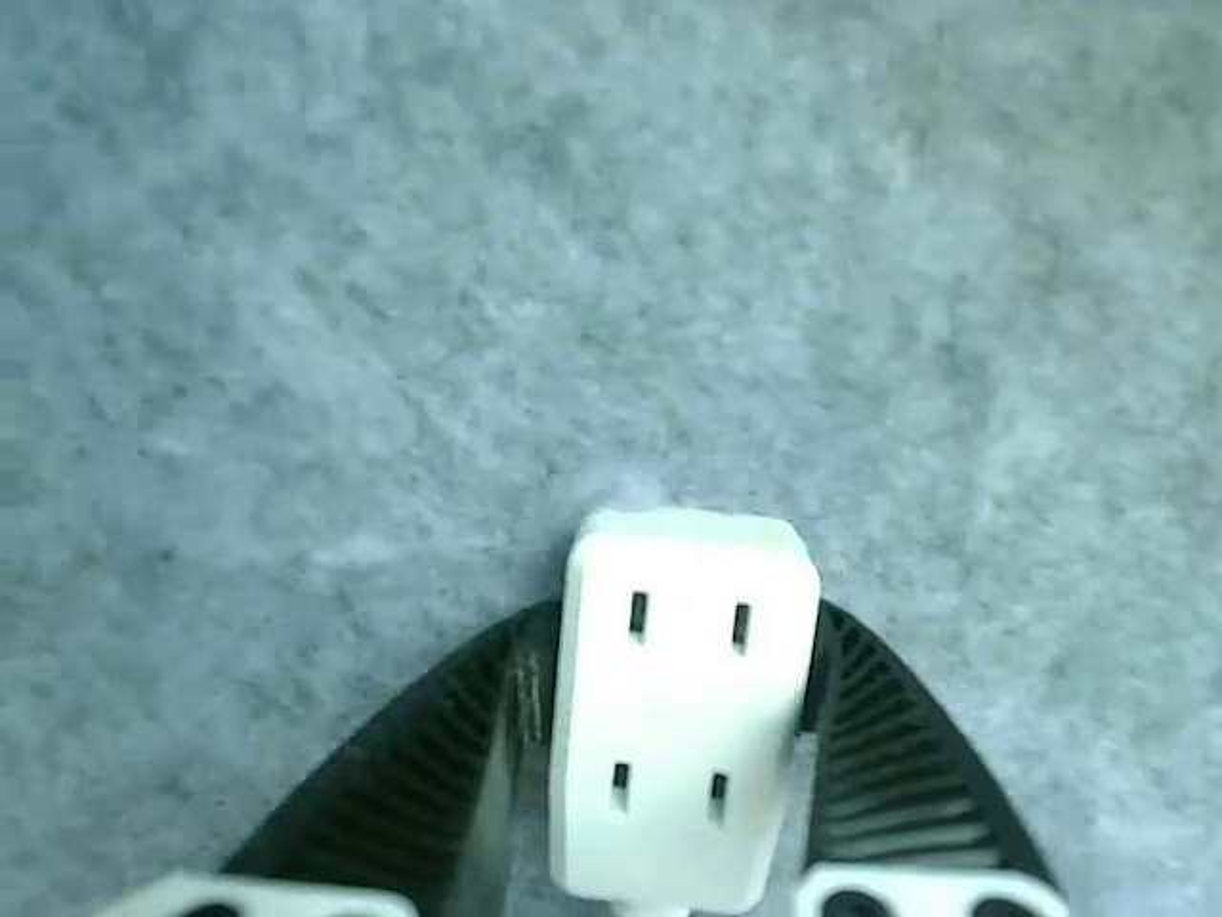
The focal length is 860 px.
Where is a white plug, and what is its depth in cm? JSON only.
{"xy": [690, 602], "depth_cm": 11.1}
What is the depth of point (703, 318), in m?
0.130
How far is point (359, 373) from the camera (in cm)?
12.9
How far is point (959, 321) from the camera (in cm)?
13.1
